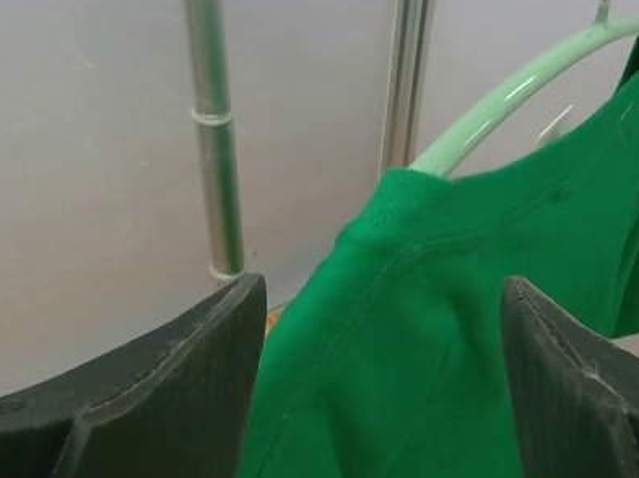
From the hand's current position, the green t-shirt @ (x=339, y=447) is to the left.
